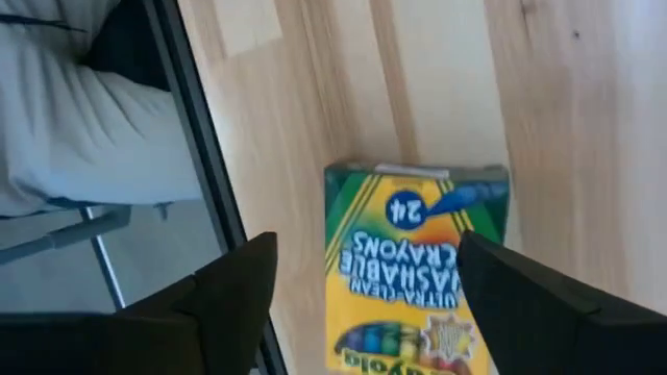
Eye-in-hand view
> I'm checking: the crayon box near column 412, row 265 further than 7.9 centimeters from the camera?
Yes
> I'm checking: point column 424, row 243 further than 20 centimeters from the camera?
No
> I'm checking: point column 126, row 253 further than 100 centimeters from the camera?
Yes
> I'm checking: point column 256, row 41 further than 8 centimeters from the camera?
Yes
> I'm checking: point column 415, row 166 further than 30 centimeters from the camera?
No
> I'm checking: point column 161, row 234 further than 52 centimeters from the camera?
Yes
